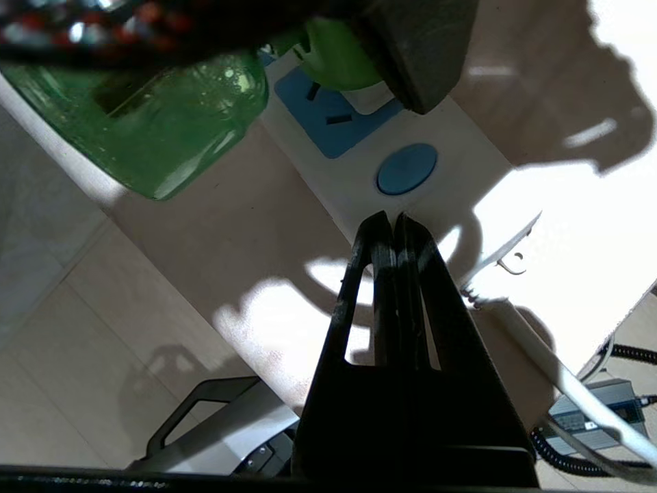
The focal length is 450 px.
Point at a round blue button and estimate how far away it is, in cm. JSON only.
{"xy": [406, 168], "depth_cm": 13.5}
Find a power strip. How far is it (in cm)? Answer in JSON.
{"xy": [454, 184], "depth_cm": 13.2}
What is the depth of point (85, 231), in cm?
108.5
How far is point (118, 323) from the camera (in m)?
1.034
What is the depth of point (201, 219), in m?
0.159
